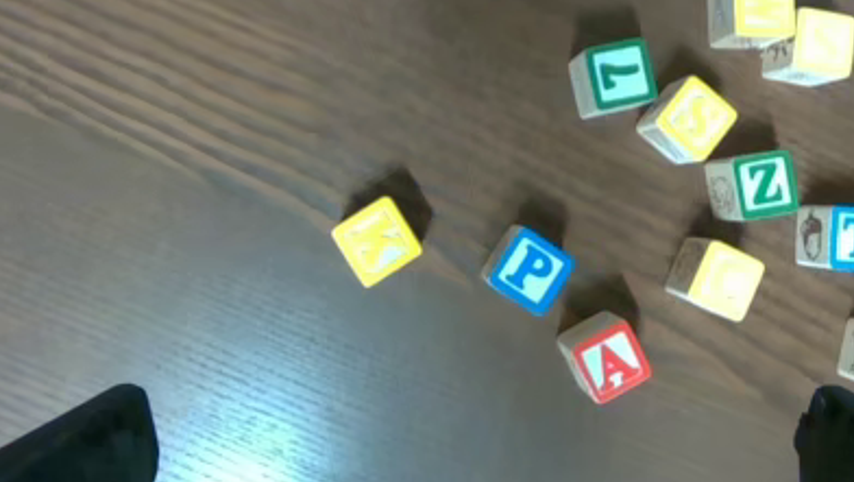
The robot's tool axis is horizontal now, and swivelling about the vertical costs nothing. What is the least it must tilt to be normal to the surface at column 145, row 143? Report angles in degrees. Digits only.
90

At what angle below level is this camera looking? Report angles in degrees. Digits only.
86

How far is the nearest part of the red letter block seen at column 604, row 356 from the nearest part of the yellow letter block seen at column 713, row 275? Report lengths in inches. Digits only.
1

